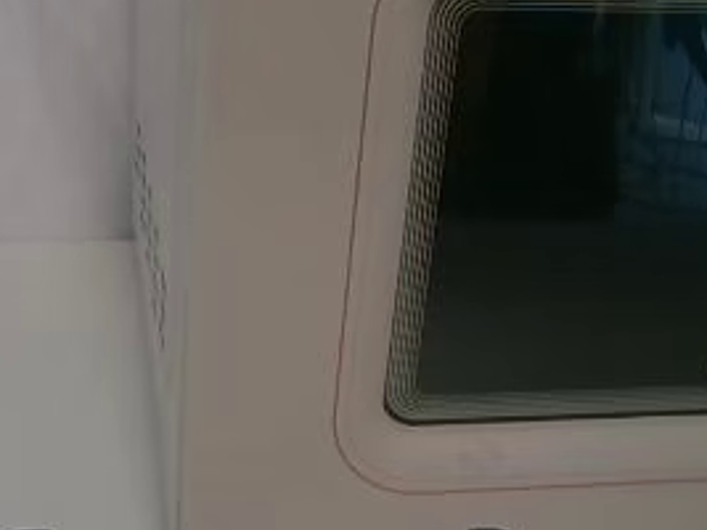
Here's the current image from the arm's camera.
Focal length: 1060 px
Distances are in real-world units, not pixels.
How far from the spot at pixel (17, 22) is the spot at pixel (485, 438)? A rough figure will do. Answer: approx 13 inches
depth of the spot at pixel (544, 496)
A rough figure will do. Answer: Estimated at 13 inches.
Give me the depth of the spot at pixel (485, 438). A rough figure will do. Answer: I'd say 12 inches.
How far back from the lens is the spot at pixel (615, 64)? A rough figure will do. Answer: 11 inches.
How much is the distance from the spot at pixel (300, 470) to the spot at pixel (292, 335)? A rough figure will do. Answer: Estimated: 2 inches.
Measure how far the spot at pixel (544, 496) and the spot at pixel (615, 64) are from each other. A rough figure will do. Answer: roughly 5 inches
